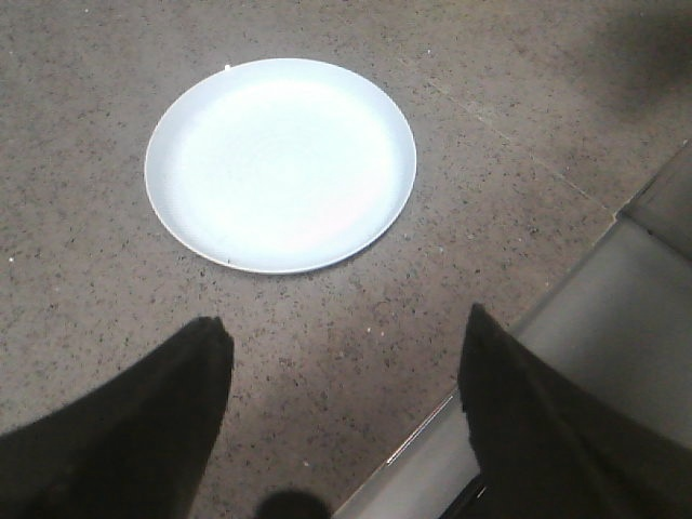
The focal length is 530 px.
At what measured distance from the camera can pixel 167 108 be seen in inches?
16.11

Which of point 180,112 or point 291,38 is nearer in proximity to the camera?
point 180,112

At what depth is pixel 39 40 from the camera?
0.45 meters

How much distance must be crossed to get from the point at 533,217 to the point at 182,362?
1.025 feet

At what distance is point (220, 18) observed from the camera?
46.2 cm

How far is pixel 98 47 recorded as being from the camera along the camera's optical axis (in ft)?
1.46

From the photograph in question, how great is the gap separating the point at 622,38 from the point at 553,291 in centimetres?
25.2

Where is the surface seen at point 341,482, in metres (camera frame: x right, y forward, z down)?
(-0.003, 0.279, 0.129)

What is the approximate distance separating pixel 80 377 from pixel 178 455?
24.9 centimetres

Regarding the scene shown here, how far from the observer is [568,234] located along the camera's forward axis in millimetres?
356

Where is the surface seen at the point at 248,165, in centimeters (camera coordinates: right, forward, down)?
(-7.0, 37.8, -5.0)

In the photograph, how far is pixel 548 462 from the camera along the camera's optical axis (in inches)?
3.15

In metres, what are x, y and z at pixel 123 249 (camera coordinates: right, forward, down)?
(-0.145, 0.347, 0.009)

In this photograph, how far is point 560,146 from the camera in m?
0.39

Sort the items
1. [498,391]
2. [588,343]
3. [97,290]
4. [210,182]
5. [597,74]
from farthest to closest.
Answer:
[588,343], [597,74], [210,182], [97,290], [498,391]

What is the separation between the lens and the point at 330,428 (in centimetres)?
29.3

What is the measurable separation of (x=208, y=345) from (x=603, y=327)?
127.9 centimetres

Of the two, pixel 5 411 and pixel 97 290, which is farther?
pixel 97 290

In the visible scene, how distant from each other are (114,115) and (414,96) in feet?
0.76

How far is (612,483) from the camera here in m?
0.07

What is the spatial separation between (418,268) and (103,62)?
0.31 metres

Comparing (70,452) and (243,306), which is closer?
(70,452)

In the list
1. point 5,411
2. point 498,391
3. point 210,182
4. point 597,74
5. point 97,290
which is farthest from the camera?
point 597,74
